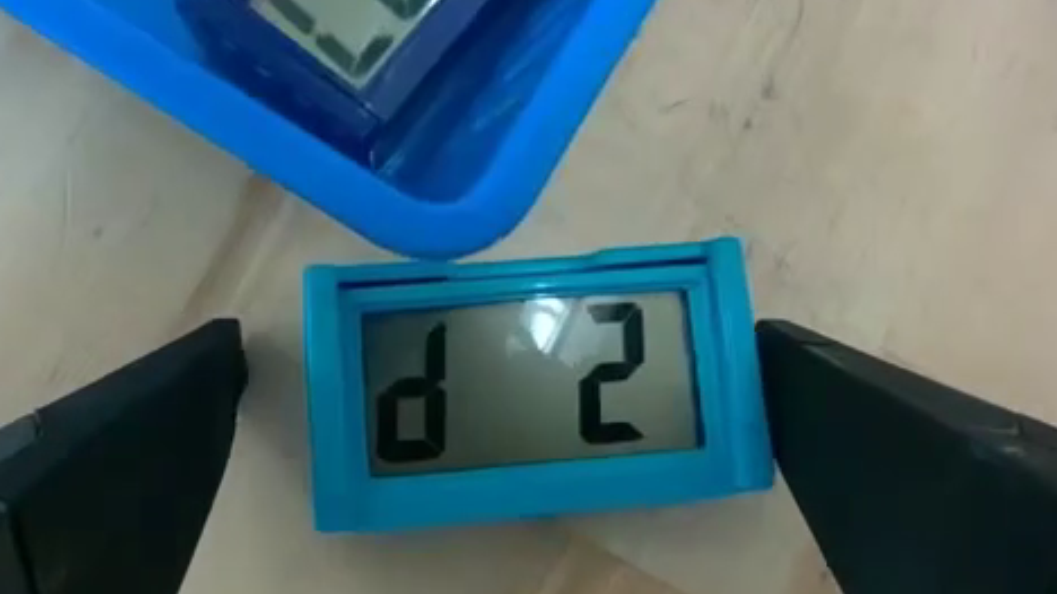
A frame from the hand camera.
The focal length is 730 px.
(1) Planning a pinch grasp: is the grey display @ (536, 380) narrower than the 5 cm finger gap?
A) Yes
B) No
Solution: A
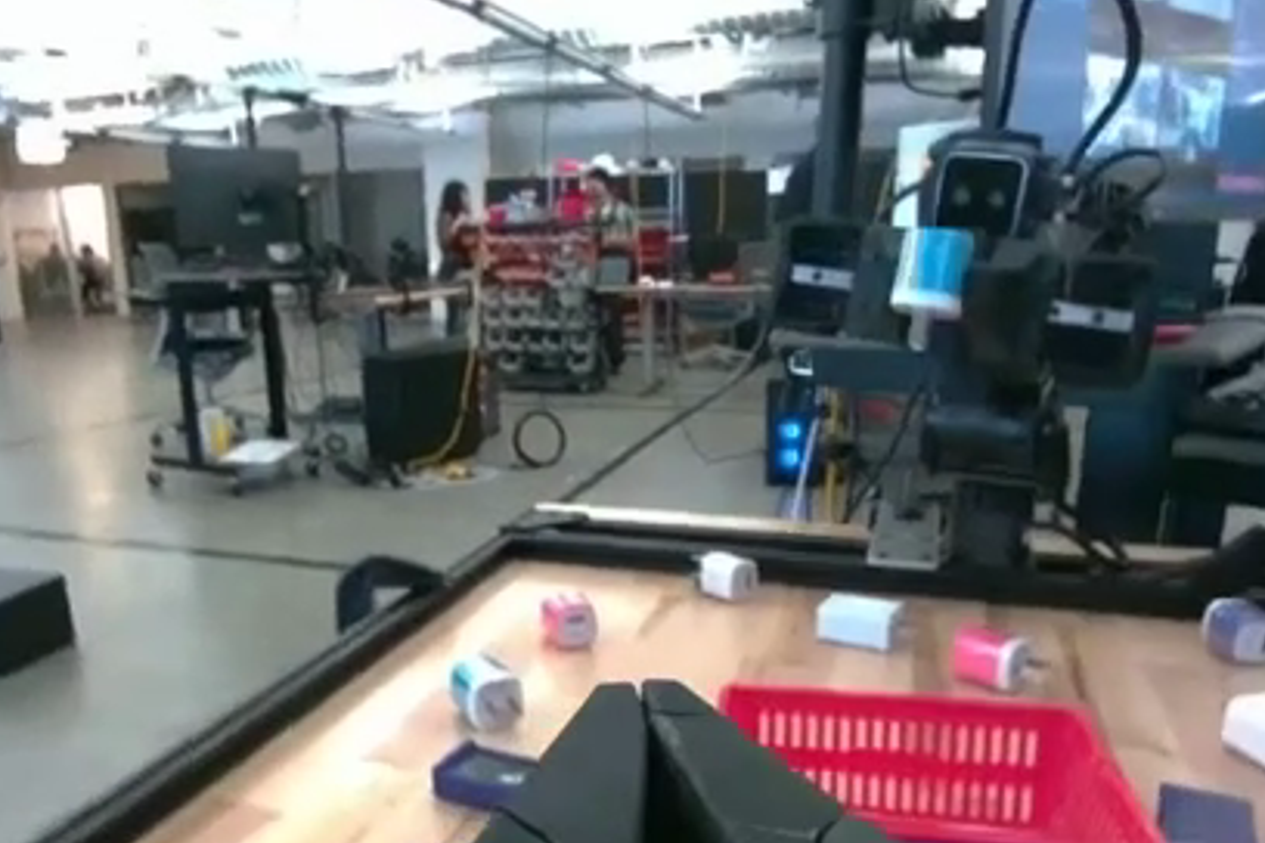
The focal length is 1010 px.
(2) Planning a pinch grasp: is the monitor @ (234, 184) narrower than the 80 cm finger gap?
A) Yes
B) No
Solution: A
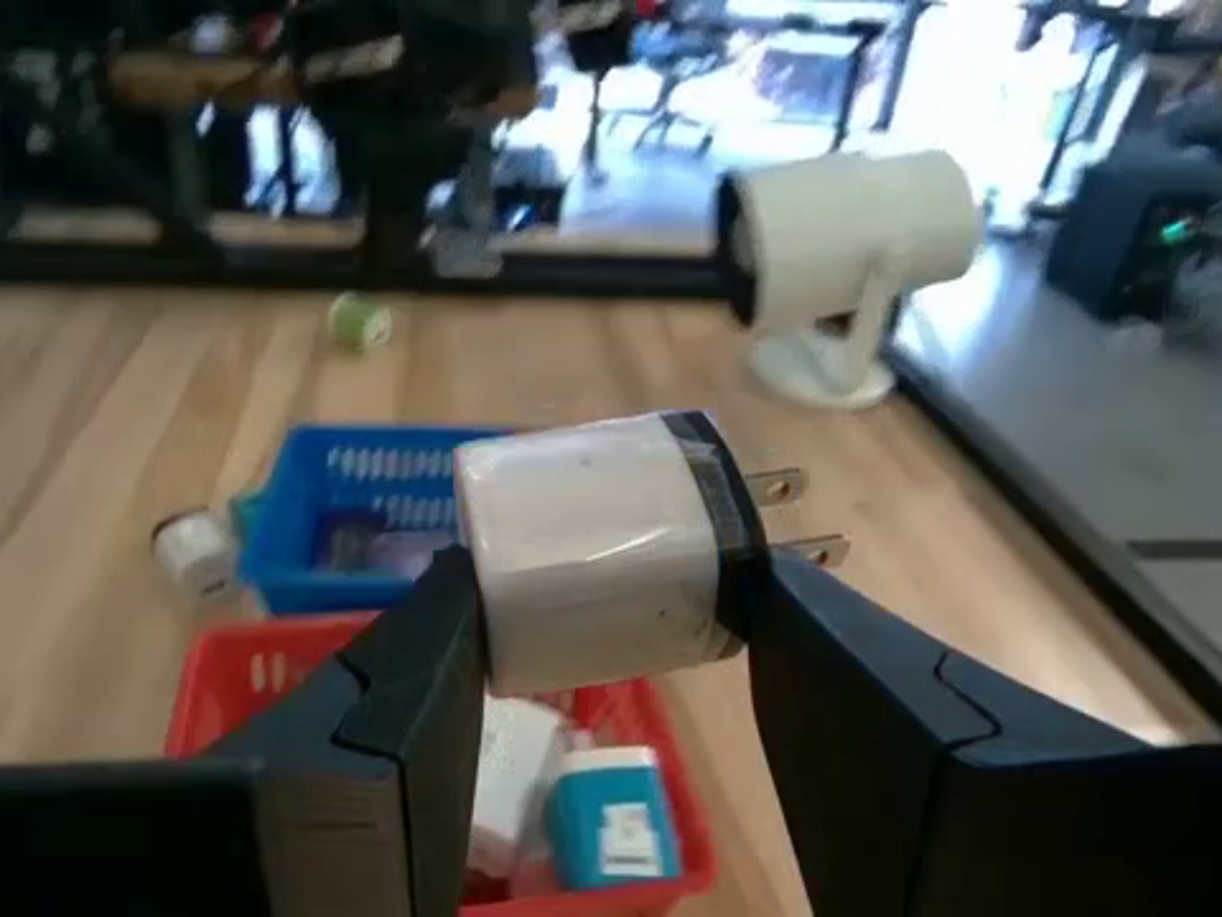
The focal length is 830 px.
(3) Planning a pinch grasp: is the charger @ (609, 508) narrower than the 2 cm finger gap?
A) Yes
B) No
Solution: B
